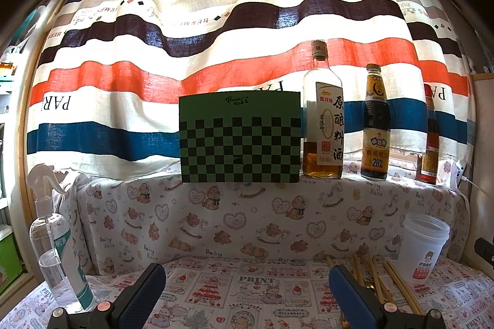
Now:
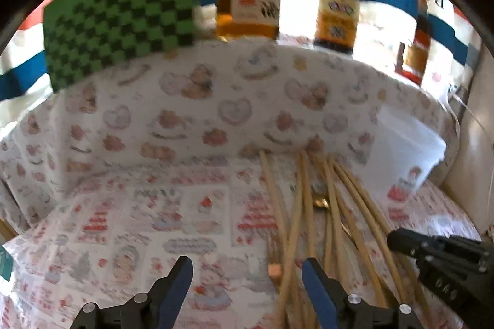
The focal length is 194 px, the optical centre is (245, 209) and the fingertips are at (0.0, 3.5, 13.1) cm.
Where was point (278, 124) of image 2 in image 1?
[341, 238]
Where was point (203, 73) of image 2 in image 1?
[300, 202]
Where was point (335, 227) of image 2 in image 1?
[379, 299]
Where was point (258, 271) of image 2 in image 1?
[336, 325]
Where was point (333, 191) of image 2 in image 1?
[377, 278]
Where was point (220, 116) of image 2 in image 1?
[307, 232]
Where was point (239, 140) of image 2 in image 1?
[315, 249]
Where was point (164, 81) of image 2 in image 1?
[274, 203]
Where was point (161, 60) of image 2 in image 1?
[274, 187]
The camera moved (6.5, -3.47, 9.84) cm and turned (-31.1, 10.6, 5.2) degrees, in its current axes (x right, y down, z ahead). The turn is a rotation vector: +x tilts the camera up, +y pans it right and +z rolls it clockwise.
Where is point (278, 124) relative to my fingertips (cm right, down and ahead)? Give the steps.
In image 1: (341, 238)
Lens distortion: too large to triangulate
Depth ≈ 21.2 cm
Right of the camera ≈ 3.9 cm
Down from the camera ≈ -10.0 cm
Offset = (right, down, depth) - fingertips = (3.9, -10.0, 21.2) - (0.0, 3.5, 13.1) = (3.9, -13.5, 8.1) cm
Between the fingers? no
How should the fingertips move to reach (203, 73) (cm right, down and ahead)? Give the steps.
In image 1: (300, 202)
Lens distortion: too large to triangulate
Depth ≈ 15.3 cm
Right of the camera ≈ -4.2 cm
Down from the camera ≈ -13.3 cm
Offset = (right, down, depth) - fingertips = (-4.2, -13.3, 15.3) - (0.0, 3.5, 13.1) = (-4.2, -16.8, 2.2) cm
Between the fingers? no
